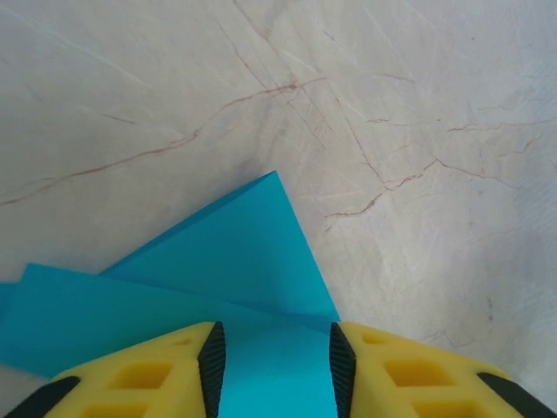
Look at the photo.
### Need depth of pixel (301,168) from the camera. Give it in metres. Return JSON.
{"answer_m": 0.112}

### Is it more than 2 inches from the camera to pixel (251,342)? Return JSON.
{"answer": true}

